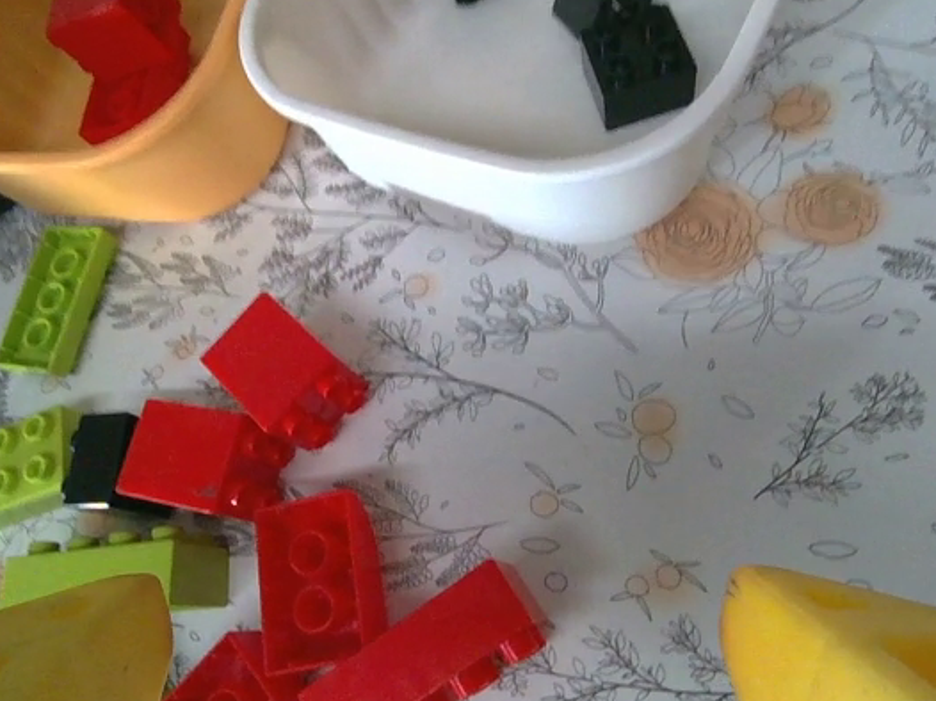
Compute the depth of the reds at pixel 317,575 in camera coordinates. 20.2 centimeters
gripper has to go left to reach the reds at pixel 317,575? yes
